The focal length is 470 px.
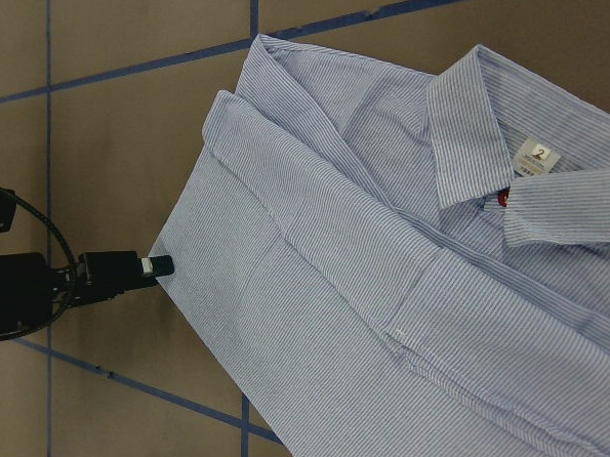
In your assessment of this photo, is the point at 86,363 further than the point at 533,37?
Yes

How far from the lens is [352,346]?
1.338ft

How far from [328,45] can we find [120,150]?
12.39 inches

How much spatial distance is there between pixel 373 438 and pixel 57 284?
1.017 ft

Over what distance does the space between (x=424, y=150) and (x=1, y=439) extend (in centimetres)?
86.3

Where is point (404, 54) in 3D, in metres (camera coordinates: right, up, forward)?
(0.080, 0.141, 0.385)

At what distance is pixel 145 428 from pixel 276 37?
48.2cm

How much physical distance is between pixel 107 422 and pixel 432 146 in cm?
55.2

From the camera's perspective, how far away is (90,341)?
64.6 centimetres

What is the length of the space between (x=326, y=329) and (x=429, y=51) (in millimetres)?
247

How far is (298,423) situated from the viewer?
436mm

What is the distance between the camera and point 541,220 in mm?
326

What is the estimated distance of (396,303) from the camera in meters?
0.379

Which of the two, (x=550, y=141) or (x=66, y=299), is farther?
(x=66, y=299)

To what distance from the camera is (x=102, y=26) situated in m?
0.614

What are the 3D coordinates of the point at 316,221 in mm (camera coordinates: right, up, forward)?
(10, 6, 424)

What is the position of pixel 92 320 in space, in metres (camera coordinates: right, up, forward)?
(-0.288, -0.125, 0.641)

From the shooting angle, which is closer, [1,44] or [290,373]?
[290,373]

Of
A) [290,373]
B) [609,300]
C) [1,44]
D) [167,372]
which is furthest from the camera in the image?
[1,44]

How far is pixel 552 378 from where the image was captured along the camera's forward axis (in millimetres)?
322

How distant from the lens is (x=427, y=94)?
365mm

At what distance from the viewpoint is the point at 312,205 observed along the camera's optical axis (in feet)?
1.398

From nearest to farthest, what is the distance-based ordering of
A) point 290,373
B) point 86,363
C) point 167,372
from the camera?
point 290,373, point 167,372, point 86,363
